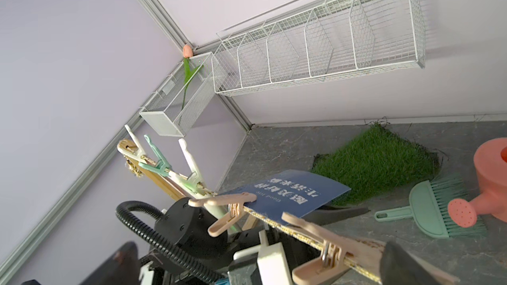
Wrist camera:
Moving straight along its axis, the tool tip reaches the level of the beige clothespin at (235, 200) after 13.9 centimetres.
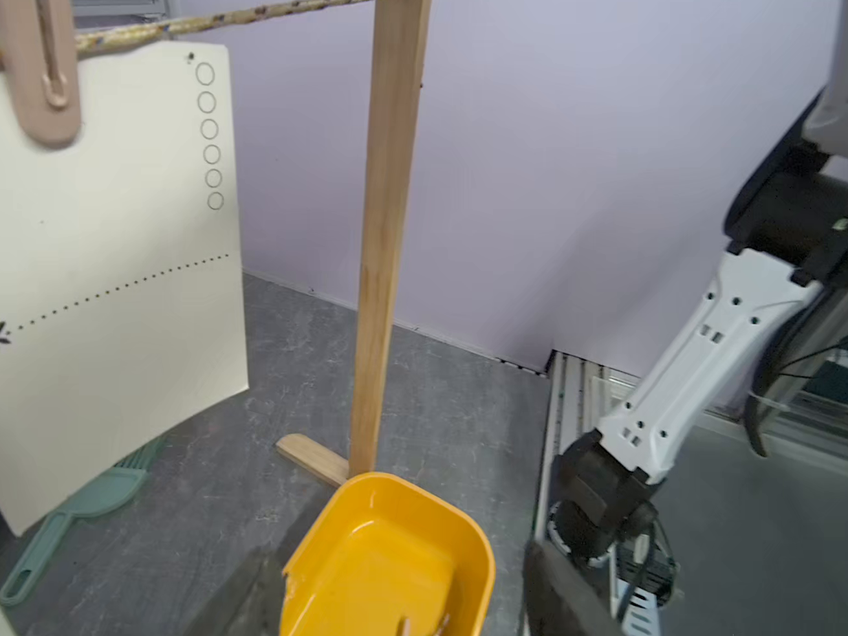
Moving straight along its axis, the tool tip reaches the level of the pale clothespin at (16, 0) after 5.8 centimetres.
